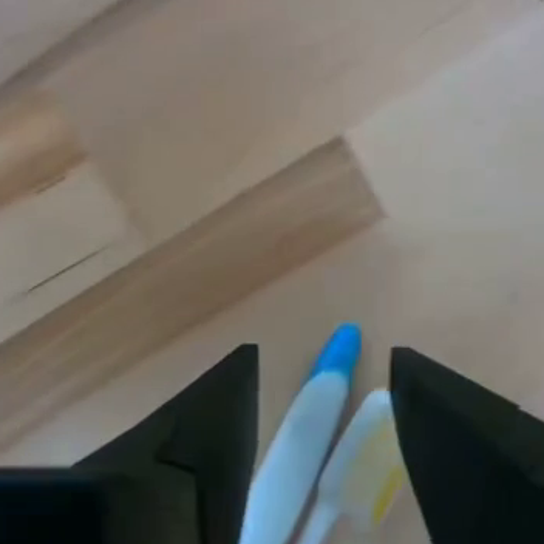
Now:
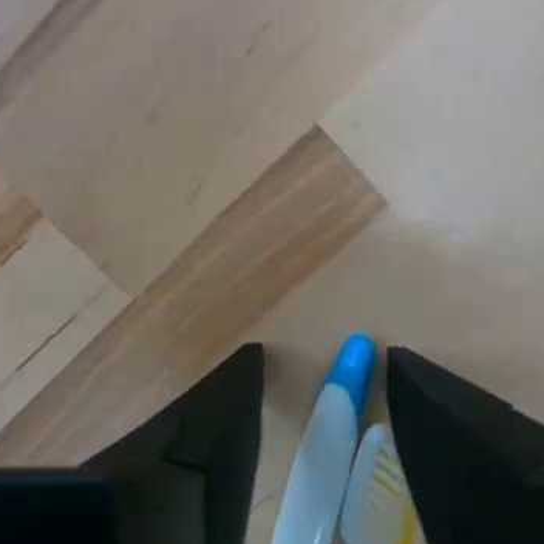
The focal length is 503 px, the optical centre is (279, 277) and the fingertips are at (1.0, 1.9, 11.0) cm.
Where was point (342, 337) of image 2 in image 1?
[332, 327]
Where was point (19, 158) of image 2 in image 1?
[79, 108]
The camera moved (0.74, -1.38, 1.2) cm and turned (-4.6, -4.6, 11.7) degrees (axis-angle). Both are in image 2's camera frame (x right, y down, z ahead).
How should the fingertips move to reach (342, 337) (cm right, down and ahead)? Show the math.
In image 1: (332, 327)
Lens distortion: small
Corrected for the turn = (332, 327) rotated by (4.6, 4.6, -11.7) degrees = (378, 271)
Parallax in y = 271 - 337 = -66 px
Pixels from centre = 271 - 277 = -6 px
Depth = (focal length * move down - pixels from centre * move ahead) / parallax = (503 * (-1.38) - (-6) * 1.2) / (-66) = (-694.14 - (-7.2)) / (-66) = -686.94 / (-66) = 10.4 cm
Right of the camera = (x - centre x) * depth / focal length = (342 - 279) * 10.4 / 503 = 1.3 cm
Down from the camera = (y - centre y) * depth / focal length = (337 - 277) * 10.4 / 503 = 1.2 cm
From the fingertips = (right, down, depth) - fingertips = (1.3, 1.2, 10.4) - (1.0, 1.9, 11.0) = (0.3, -0.7, -0.6) cm
Is that point where the fingertips would close? yes
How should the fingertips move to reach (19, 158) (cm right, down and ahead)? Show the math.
In image 1: (79, 108)
Lens distortion: small
Corrected for the turn = (79, 108) rotated by (4.6, 4.6, -11.7) degrees = (86, 109)
Parallax in x = 86 - 19 = 67 px
Pixels from centre = 86 - 279 = -193 px
Depth = (focal length * move right - pixels from centre * move ahead) / parallax = (503 * 0.74 - (-193) * 1.2) / 67 = (372.22 - (-231.6)) / 67 = 603.82 / 67 = 9.0 cm
Right of the camera = (x - centre x) * depth / focal length = (19 - 279) * 9.0 / 503 = -4.7 cm
Down from the camera = (y - centre y) * depth / focal length = (158 - 277) * 9.0 / 503 = -2.1 cm
From the fingertips = (right, down, depth) - fingertips = (-4.7, -2.1, 9.0) - (1.0, 1.9, 11.0) = (-5.7, -4.0, -2.0) cm
Is that point where the fingertips would close? no
